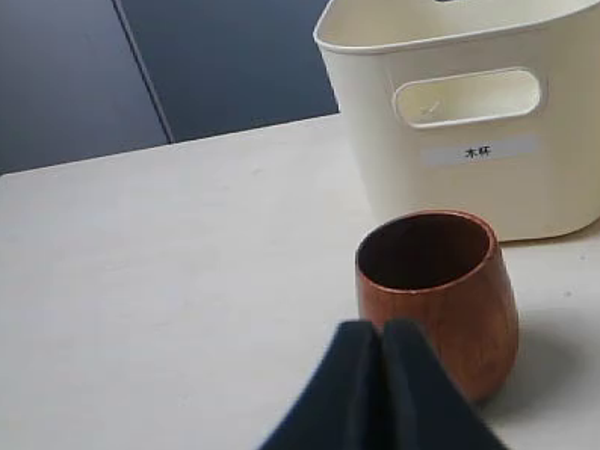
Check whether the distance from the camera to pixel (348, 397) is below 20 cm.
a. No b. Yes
b. Yes
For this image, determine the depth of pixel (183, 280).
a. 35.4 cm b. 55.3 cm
b. 55.3 cm
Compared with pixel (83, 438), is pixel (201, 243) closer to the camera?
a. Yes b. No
b. No
